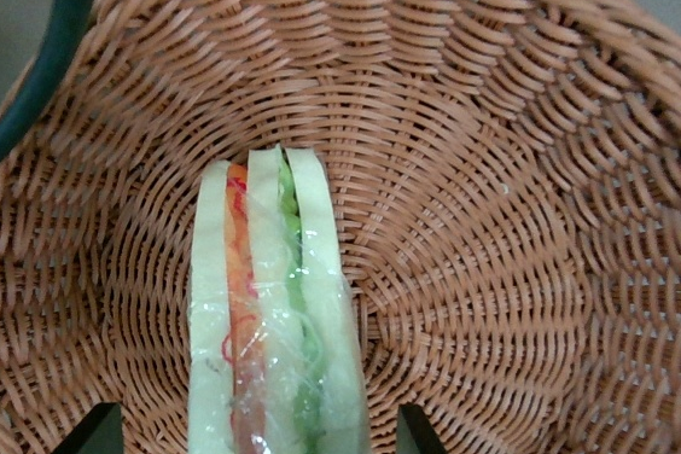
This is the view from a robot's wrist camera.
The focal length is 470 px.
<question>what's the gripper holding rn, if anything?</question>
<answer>Nothing, its two dark fingers are open with a gap on either side of the sandwich.</answer>
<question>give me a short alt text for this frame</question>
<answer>Looking down into a brown wicker basket with a plastic-wrapped sandwich between two open gripper fingers.</answer>
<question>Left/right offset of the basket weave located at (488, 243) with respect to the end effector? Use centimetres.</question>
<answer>9.1 right</answer>
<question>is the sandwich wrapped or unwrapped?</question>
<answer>wrapped in clear plastic</answer>
